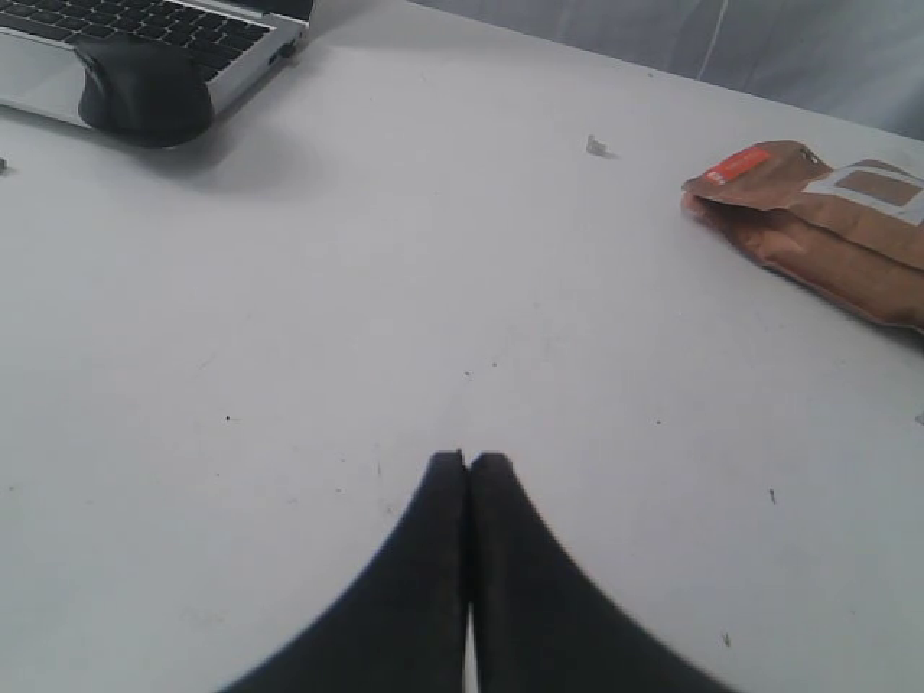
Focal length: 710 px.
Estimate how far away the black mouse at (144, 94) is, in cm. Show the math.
True span ≈ 6.3 cm
Edge pixels: (141, 41), (148, 146)
Span in the image = √((148 - 141)² + (146 - 41)²) = 105 px
Depth = focal length · true span / span in the image = 710 · 6.3 / 105 = 42.6 cm
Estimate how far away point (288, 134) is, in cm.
46.4
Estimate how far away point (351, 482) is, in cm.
28.0
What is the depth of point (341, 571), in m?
0.253
